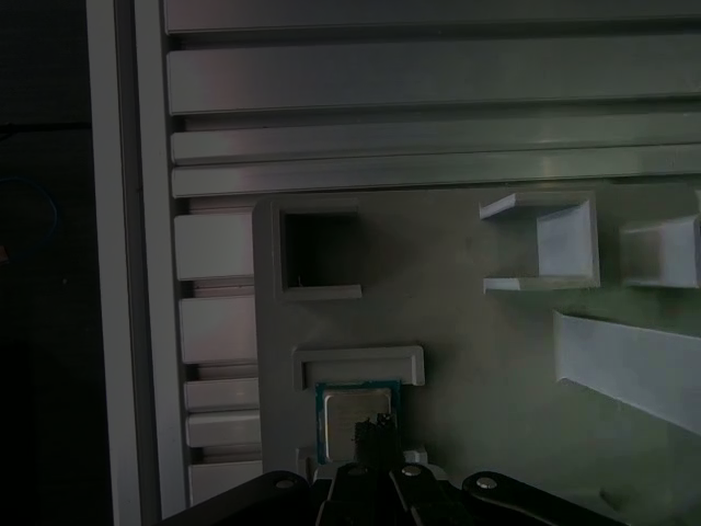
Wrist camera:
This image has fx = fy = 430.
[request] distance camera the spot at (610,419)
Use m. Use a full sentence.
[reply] The camera's distance to the spot at (610,419) comes out to 0.208 metres.
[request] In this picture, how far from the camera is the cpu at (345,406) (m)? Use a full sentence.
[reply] The camera's distance to the cpu at (345,406) comes out to 0.188 metres.
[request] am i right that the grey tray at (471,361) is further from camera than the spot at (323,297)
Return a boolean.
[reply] true
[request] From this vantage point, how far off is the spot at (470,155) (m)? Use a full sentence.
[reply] From the lens, the spot at (470,155) is about 0.213 metres away.
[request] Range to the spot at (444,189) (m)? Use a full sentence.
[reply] From the lens, the spot at (444,189) is about 0.213 metres away.
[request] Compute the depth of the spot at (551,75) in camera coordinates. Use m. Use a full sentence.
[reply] From the viewpoint of this photo, the spot at (551,75) is 0.215 metres away.
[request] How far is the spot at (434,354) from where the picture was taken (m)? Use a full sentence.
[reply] The camera sees the spot at (434,354) at a depth of 0.205 metres.
